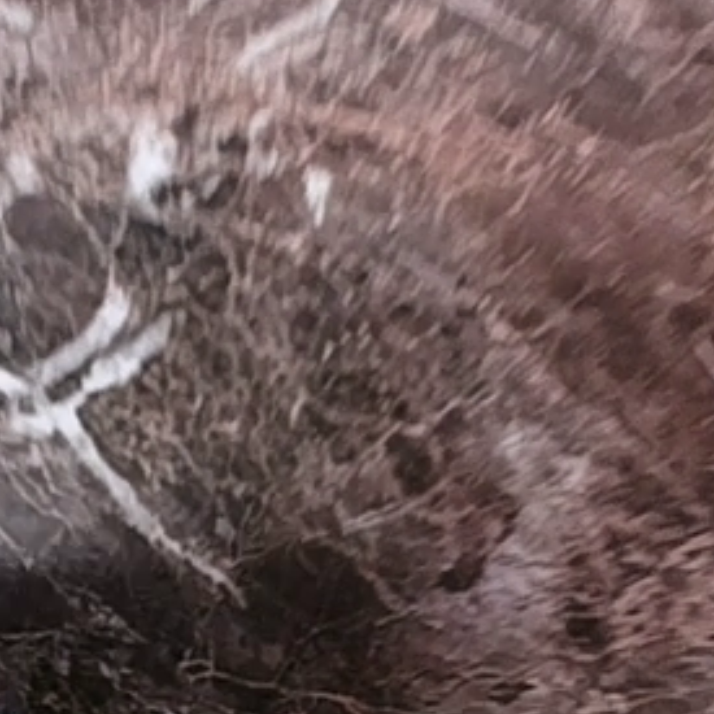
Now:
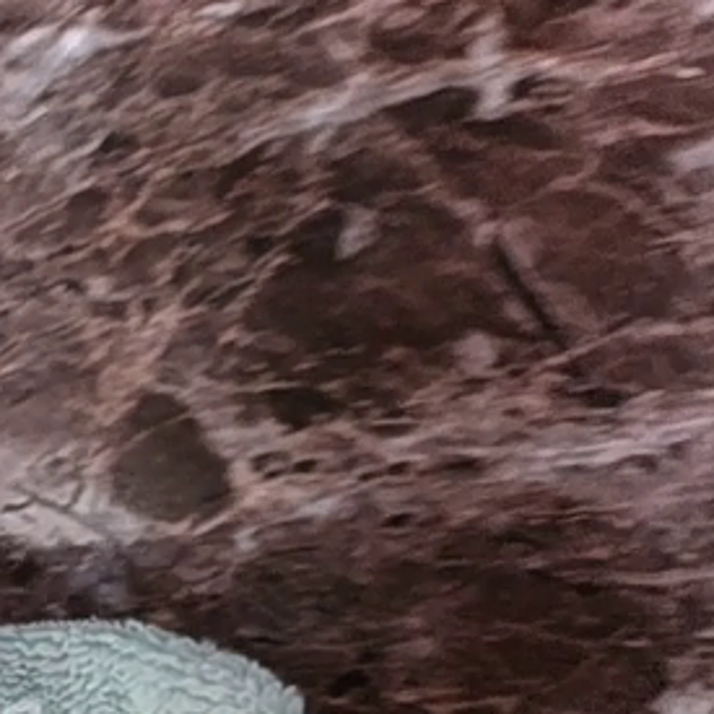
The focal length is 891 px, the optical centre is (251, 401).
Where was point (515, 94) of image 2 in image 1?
out of view
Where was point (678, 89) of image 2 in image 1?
out of view
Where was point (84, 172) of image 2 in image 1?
out of view
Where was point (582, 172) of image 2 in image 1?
out of view
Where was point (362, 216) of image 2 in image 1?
out of view
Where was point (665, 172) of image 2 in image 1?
out of view
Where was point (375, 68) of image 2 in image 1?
out of view
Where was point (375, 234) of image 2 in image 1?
out of view
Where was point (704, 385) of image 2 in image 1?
out of view
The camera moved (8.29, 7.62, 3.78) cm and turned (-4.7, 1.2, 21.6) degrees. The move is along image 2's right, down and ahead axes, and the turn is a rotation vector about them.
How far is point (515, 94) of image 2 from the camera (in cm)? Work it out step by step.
Same point in image 1: out of view, so can't triangulate
Depth by eye ≈ 10.0 cm
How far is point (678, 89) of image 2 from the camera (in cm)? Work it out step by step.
Same point in image 1: out of view, so can't triangulate
Depth by eye ≈ 9.7 cm
